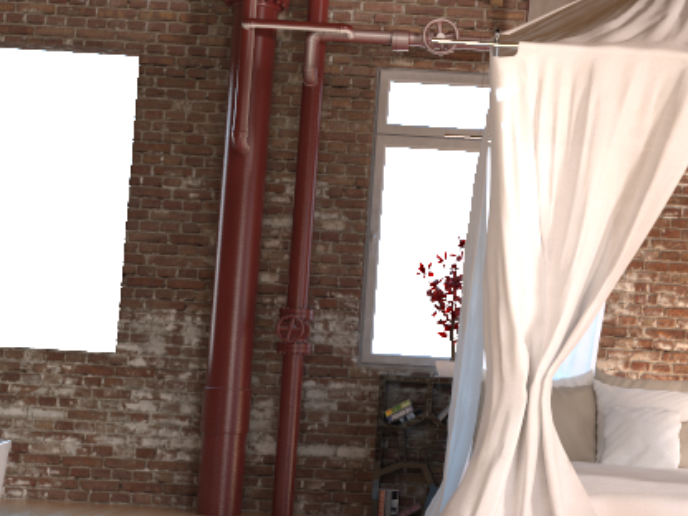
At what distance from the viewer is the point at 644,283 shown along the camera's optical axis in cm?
854

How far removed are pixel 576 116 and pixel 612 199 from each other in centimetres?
32

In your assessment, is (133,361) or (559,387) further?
(133,361)

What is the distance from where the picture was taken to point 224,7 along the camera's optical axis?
8.88 meters

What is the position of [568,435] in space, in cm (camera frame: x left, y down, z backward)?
(-108, 85, -691)

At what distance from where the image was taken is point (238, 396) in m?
8.41

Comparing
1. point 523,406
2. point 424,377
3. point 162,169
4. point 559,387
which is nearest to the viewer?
point 523,406

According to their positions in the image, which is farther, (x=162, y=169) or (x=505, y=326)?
(x=162, y=169)

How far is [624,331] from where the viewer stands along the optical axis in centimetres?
853

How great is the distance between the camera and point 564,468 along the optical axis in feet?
17.0

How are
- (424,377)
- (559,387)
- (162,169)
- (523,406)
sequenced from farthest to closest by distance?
1. (162,169)
2. (424,377)
3. (559,387)
4. (523,406)

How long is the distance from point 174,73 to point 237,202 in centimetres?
97

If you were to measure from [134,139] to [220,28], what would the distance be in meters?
0.83

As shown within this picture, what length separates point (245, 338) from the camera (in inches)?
333

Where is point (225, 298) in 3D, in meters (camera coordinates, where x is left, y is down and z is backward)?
(0.66, 0.23, -8.45)

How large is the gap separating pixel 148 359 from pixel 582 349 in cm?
277

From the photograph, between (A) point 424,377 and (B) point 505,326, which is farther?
(A) point 424,377

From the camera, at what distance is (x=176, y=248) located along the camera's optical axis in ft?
28.9

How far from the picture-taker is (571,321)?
16.9ft

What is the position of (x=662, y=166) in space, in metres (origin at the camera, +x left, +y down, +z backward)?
(-1.12, -0.32, -5.06)

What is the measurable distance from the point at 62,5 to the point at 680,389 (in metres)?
4.39

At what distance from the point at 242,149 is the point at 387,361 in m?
1.52

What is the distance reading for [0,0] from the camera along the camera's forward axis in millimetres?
9013
